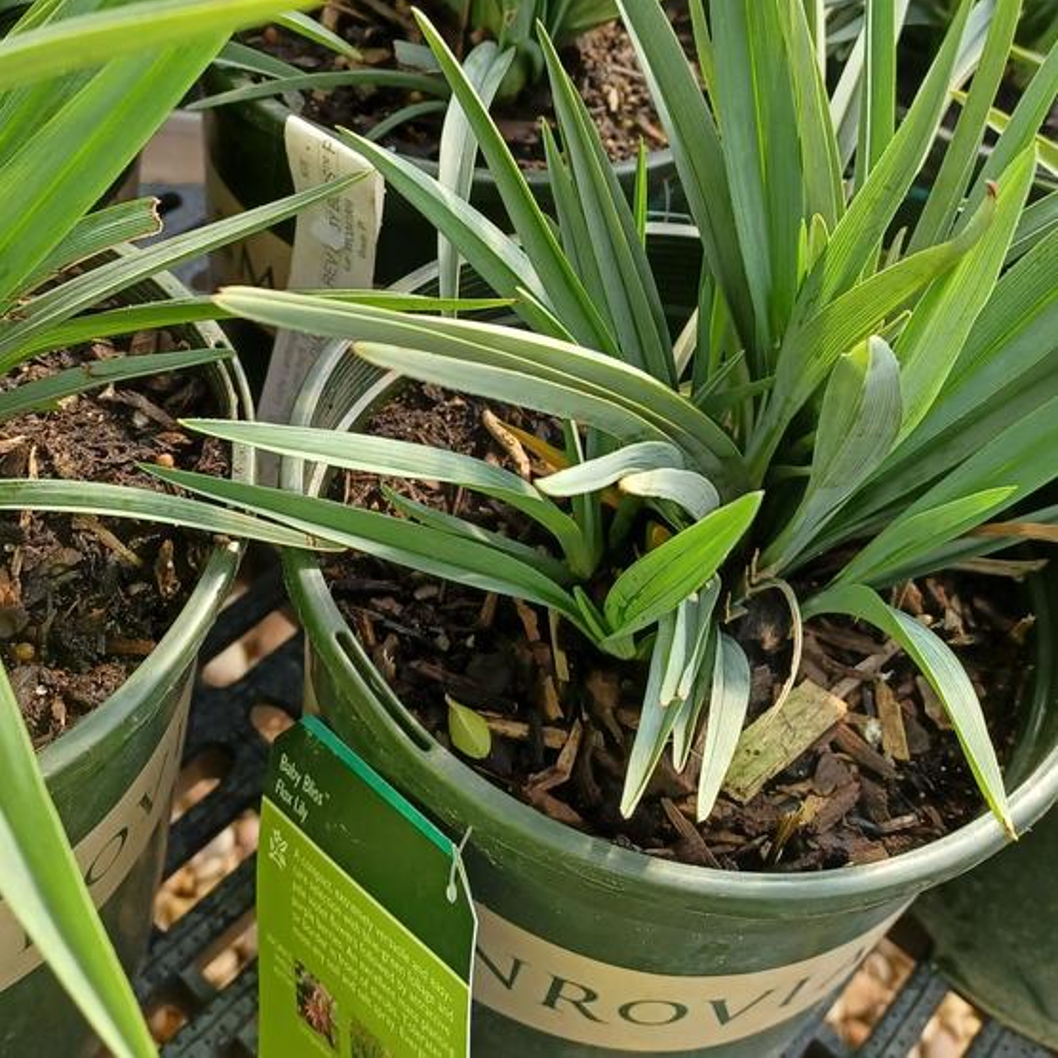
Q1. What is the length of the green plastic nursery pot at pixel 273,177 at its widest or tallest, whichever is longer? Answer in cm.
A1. around 17.3 centimeters

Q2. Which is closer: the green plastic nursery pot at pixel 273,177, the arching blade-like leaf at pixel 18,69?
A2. It looks like the arching blade-like leaf is nearer.

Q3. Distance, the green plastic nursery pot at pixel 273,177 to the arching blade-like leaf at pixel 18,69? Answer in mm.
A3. Around 388 millimeters.

